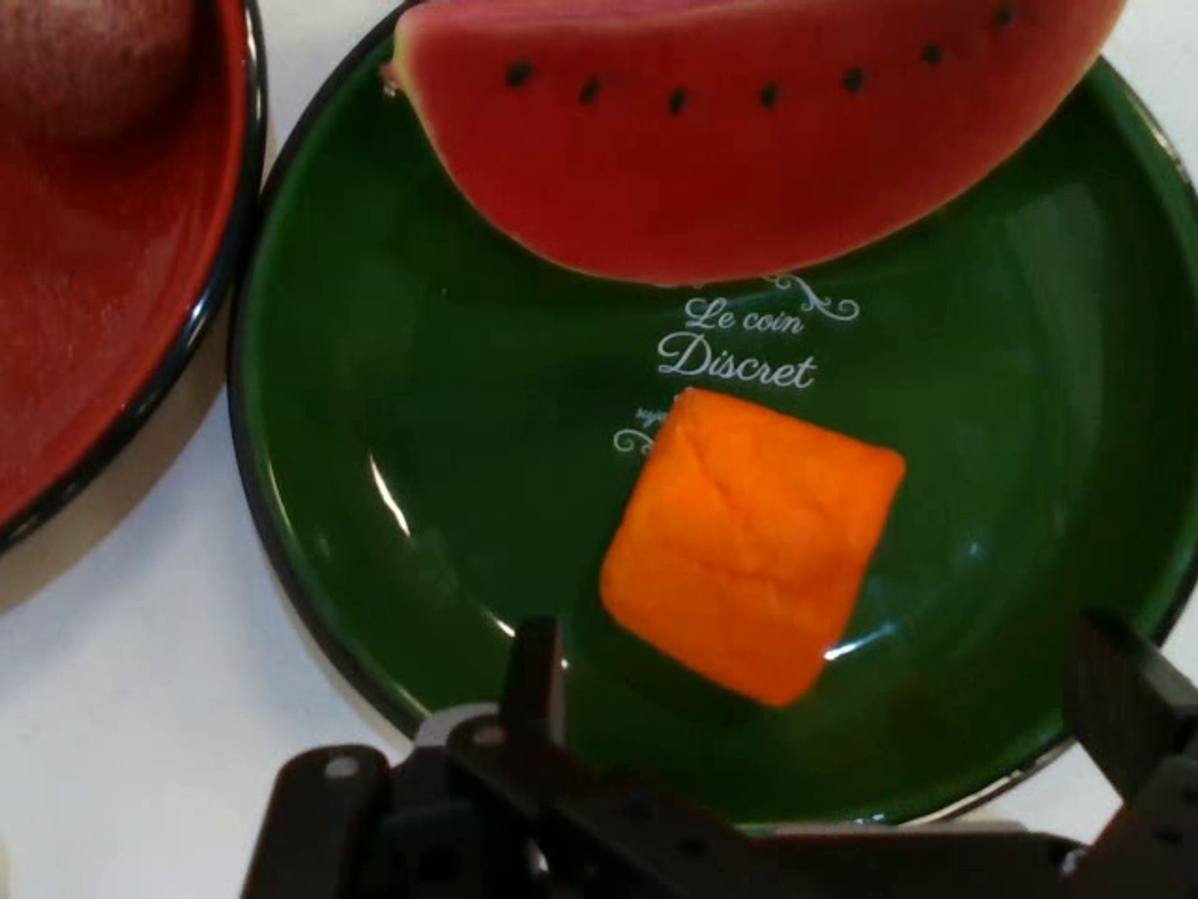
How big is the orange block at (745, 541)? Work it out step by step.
True size ≈ 5.5 cm
Edge pixels: (696, 670), (793, 417)
Size in pixels = √((793 − 696)² + (670 − 417)²) = 271 px
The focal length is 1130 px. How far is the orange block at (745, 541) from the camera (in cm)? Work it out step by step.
Distance = focal length × true size / size in pixels = 1130 × 5.5 / 271 = 22.9 cm
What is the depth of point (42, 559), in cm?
27.7
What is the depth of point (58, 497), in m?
0.24
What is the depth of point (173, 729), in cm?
26.7
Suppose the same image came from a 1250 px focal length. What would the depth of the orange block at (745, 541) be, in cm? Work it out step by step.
Distance = focal length × true size / size in pixels = 1250 × 5.5 / 271 = 25.4 cm
